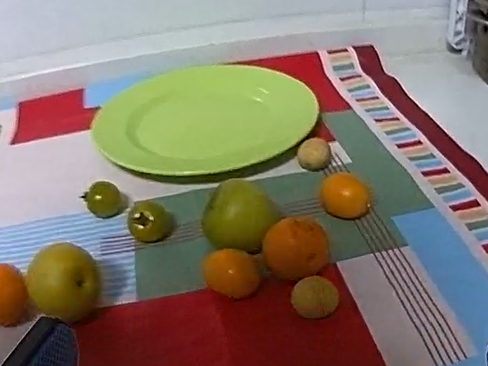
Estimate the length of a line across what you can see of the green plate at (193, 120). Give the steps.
Actual size ≈ 22.0 cm
Opposite edges: (91, 134), (318, 107)
Size in pixels = √((318 − 91)² + (134 − 107)²) = 229 px
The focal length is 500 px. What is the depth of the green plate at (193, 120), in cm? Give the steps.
Depth = focal length × actual size ÷ size in pixels = 500 × 22.0 ÷ 229 = 48.0 cm
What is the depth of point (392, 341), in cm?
27.2
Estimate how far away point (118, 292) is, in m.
0.31
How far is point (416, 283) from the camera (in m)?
0.31
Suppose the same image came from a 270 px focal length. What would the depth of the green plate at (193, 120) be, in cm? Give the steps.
Depth = focal length × actual size ÷ size in pixels = 270 × 22.0 ÷ 229 = 25.9 cm
